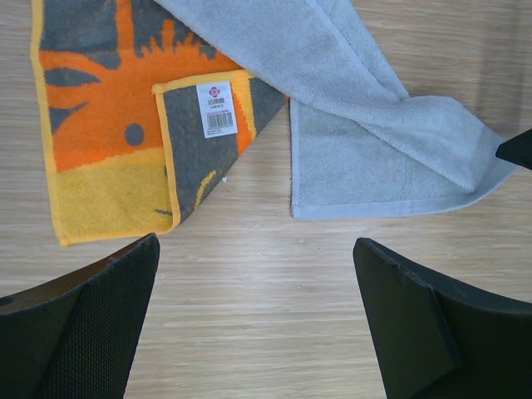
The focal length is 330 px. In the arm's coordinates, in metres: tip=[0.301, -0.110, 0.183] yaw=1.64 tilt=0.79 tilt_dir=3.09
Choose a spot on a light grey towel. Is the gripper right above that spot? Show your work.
Light grey towel: pixel (379, 151)
Going straight down, the gripper lands at: (241, 203)
Gap right in the image ≈ 0.139 m
Gap up in the image ≈ 0.051 m
Image right, in the arm's axes = (cos(yaw), sin(yaw)) = (cos(1.64), sin(1.64)) = (-0.069, 0.998)
Image up, in the arm's axes = (-sin(yaw), cos(yaw)) = (-0.998, -0.069)
Move = gap right * image right + gap up * image up = 0.139 * (-0.069, 0.998) + 0.051 * (-0.998, -0.069) = (-0.060, 0.135) m
Goal = tip + move = (0.301, -0.110) + (-0.060, 0.135) = (0.241, 0.025) m
Length of the move = sqrt((-0.060)^2 + 0.135^2) = 0.148 m
Lined up (within 0.02 m)? 0.148 >= 0.02, so no
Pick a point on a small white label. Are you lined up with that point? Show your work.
Small white label: pixel (217, 107)
Going straight down, the gripper lands at: (241, 203)
Gap right in the image ≈ -0.021 m
Gap up in the image ≈ 0.089 m
Image right, in the arm's axes = (cos(yaw), sin(yaw)) = (cos(1.64), sin(1.64)) = (-0.069, 0.998)
Image up, in the arm's axes = (-sin(yaw), cos(yaw)) = (-0.998, -0.069)
Move = gap right * image right + gap up * image up = -0.021 * (-0.069, 0.998) + 0.089 * (-0.998, -0.069) = (-0.087, -0.027) m
Goal = tip + move = (0.301, -0.110) + (-0.087, -0.027) = (0.214, -0.137) m
Length of the move = sqrt((-0.087)^2 + (-0.027)^2) = 0.091 m
Lined up (within 0.02 m)? 0.091 >= 0.02, so no
